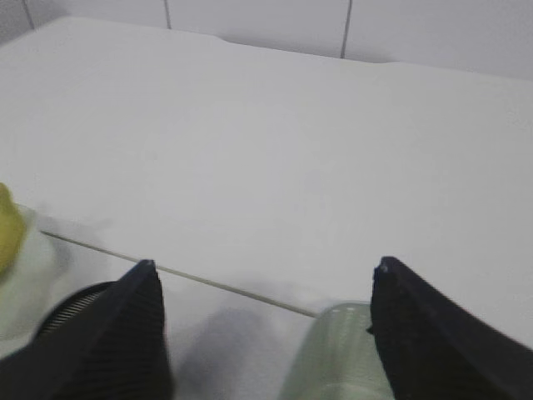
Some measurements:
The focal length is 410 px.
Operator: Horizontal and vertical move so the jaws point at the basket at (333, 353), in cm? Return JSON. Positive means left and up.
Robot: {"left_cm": -6, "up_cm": -19}
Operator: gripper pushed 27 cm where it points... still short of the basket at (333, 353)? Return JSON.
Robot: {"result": false}
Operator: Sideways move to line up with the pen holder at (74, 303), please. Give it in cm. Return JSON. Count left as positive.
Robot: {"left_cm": 13}
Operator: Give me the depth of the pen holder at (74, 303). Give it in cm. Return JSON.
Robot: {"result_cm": 29}
